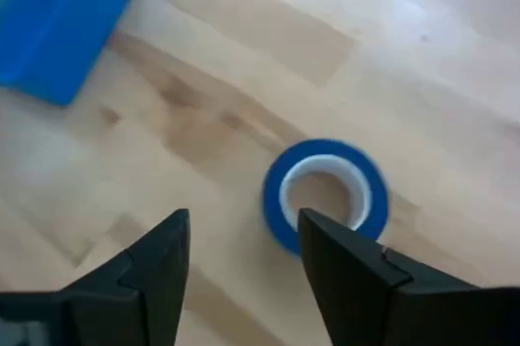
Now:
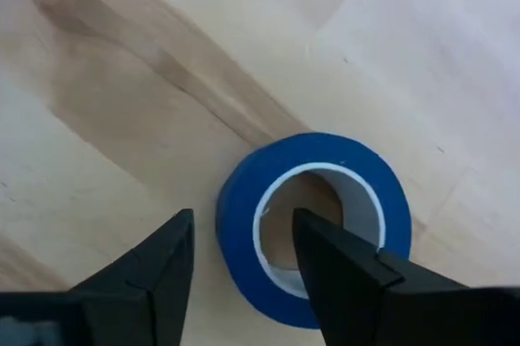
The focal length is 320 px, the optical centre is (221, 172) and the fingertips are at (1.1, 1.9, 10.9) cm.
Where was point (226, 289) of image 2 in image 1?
[270, 250]
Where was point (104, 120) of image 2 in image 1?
[193, 150]
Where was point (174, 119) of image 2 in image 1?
[233, 146]
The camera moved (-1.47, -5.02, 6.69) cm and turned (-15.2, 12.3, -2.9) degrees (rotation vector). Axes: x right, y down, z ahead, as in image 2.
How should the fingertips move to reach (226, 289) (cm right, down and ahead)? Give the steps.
Same point in image 1: (270, 250)
Lens distortion: small
With the camera's turn undone = (270, 250) rotated by (15.2, -12.3, 2.9) degrees = (198, 164)
Disparity in y = 164 − 289 = -125 px
Pixels from centre = 164 − 172 = -8 px
Depth = (focal length × move down − pixels from centre × move ahead) / disparity = (320 × (-5.02) − (-8) × 6.69) / (-125) = (-1606.4 − (-53.52)) / (-125) = -1552.88 / (-125) = 12.4 cm
Right of the camera = (x − centre x) × depth / focal length = (226 − 221) × 12.4 / 320 = 0.2 cm
Down from the camera = (y − centre y) × depth / focal length = (289 − 172) × 12.4 / 320 = 4.5 cm
From the fingertips = (right, down, depth) − fingertips = (0.2, 4.5, 12.4) − (1.1, 1.9, 10.9) = (-0.9, 2.6, 1.5) cm
Would closing now pinch that exact spot? no
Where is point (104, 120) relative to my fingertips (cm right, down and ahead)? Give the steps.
Same point in image 1: (193, 150)
Lens distortion: small
With the camera's turn undone = (193, 150) rotated by (15.2, -12.3, 2.9) degrees = (121, 54)
Disparity in y = 54 − 120 = -66 px
Pixels from centre = 54 − 172 = -118 px
Depth = (focal length × move down − pixels from centre × move ahead) / disparity = (320 × (-5.02) − (-118) × 6.69) / (-66) = (-1606.4 − (-789.42)) / (-66) = -816.98 / (-66) = 12.4 cm
Right of the camera = (x − centre x) × depth / focal length = (104 − 221) × 12.4 / 320 = -4.5 cm
Down from the camera = (y − centre y) × depth / focal length = (120 − 172) × 12.4 / 320 = -2.0 cm
From the fingertips = (right, down, depth) − fingertips = (-4.5, -2.0, 12.4) − (1.1, 1.9, 10.9) = (-5.6, -3.9, 1.5) cm
Would closing now pinch that exact spot? no
